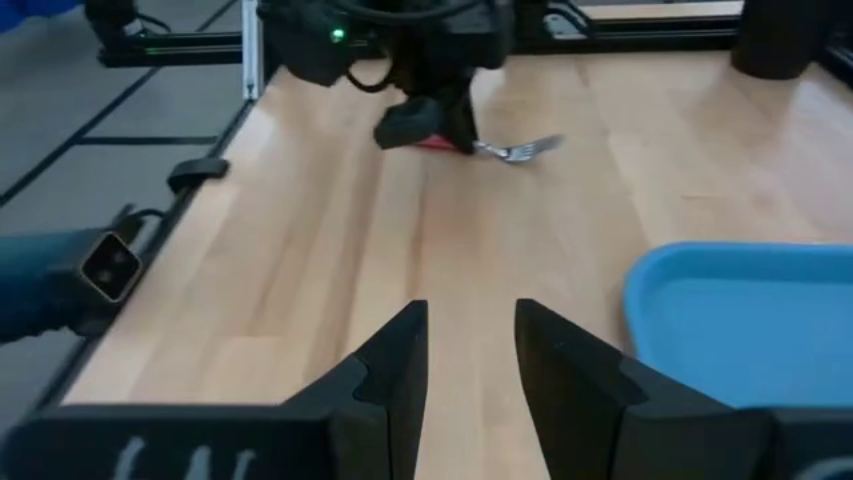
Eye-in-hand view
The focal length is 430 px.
gripper pushed 40 cm where it points... still short of the tray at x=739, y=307?
Answer: nope
left/right distance from the fingertips to the tray
Answer: right by 20.5 cm
how far is the fork in front of gripper along the direction its pointing
Answer: 33.7 cm
so is the fork left of the tool tip or what
Answer: nope
